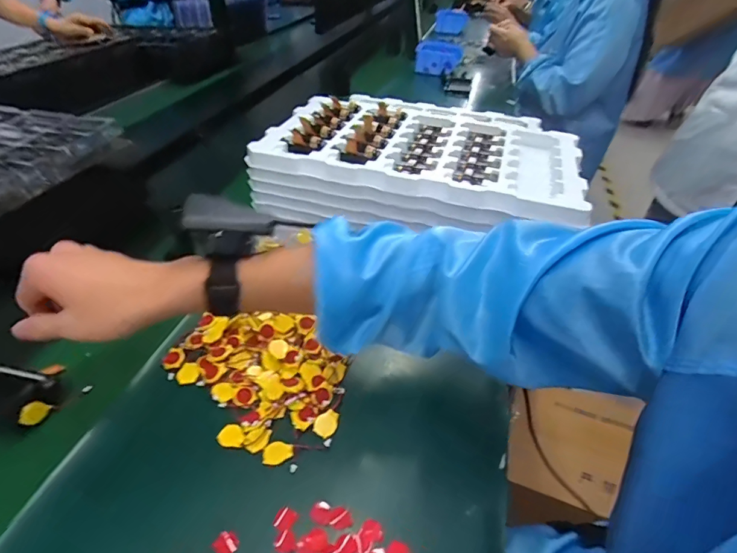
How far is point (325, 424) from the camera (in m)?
0.384
